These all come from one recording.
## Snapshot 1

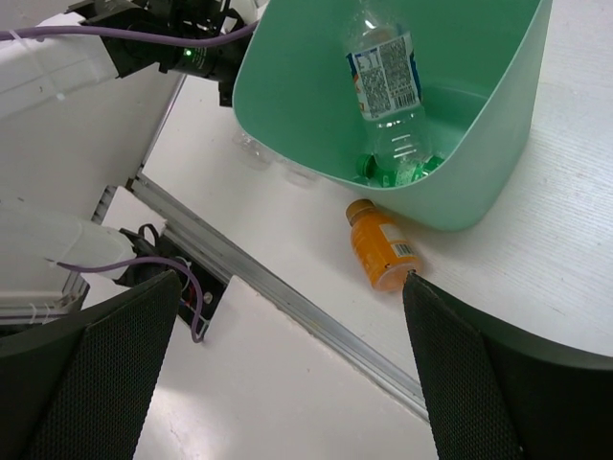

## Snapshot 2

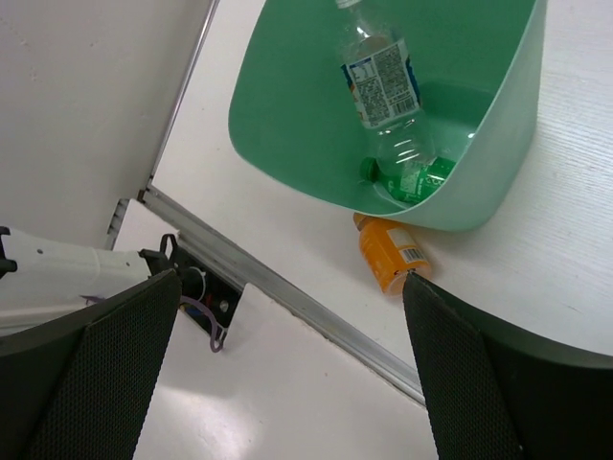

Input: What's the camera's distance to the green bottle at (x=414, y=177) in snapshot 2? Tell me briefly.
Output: That's 42.0 cm.
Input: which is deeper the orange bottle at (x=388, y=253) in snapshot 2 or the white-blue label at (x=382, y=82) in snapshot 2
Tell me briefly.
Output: The orange bottle sits farther back.
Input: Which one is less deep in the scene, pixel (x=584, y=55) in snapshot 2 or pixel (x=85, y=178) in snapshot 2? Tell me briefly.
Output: Going with pixel (x=584, y=55) in snapshot 2.
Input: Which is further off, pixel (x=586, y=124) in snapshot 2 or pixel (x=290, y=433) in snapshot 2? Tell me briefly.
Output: Pixel (x=290, y=433) in snapshot 2, it's more distant.
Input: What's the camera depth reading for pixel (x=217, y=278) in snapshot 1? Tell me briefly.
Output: 64.1 cm or so.
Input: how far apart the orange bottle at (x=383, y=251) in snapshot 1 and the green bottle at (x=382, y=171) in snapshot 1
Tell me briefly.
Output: Best guess: 9.7 cm.
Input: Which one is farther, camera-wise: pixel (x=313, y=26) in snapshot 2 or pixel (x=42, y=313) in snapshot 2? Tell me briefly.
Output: Probably pixel (x=42, y=313) in snapshot 2.
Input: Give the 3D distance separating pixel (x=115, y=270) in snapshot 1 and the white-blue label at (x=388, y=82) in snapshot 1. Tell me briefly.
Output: I get 44.0 cm.
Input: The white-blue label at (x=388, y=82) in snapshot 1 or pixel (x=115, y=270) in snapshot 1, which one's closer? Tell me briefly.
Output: The white-blue label at (x=388, y=82) in snapshot 1, it seems.
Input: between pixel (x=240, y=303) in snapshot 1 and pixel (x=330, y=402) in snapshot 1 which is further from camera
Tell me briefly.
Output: Farther: pixel (x=240, y=303) in snapshot 1
